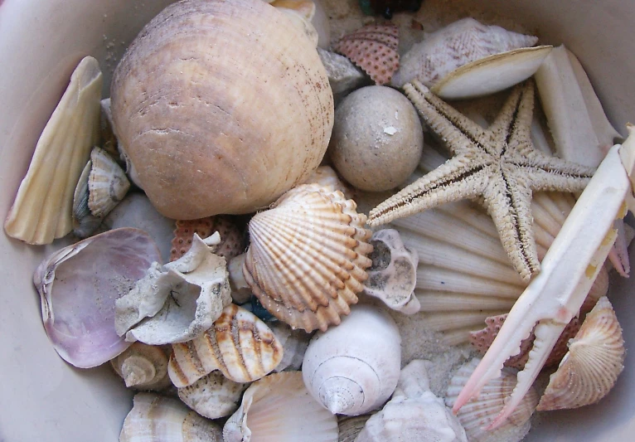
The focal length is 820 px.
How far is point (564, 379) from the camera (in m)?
0.235
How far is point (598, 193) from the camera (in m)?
0.232
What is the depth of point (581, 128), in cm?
25.5
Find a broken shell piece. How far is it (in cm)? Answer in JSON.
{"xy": [59, 161], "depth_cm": 23.8}
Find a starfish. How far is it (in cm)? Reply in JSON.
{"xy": [487, 171], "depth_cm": 24.4}
